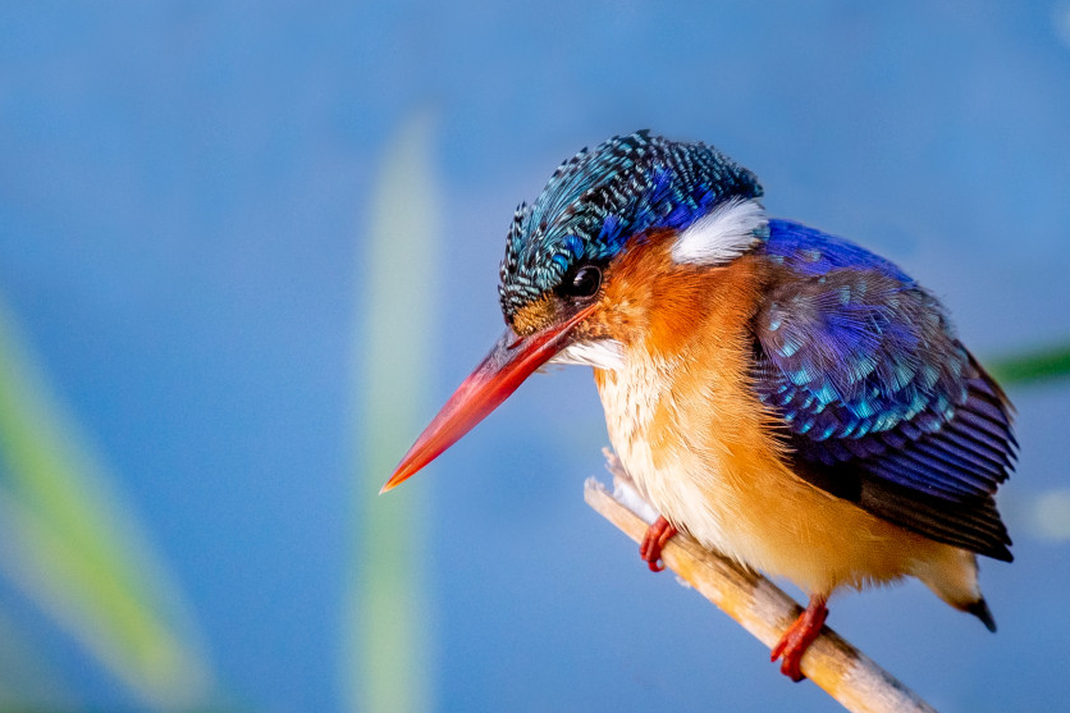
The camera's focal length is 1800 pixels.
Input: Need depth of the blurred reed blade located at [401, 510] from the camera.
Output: 10.9 inches, roughly.
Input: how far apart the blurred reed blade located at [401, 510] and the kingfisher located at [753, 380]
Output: They're about 2.4 inches apart.
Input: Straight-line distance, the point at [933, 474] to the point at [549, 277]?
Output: 2.4 inches
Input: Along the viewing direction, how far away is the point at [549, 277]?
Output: 9.4 inches, roughly.
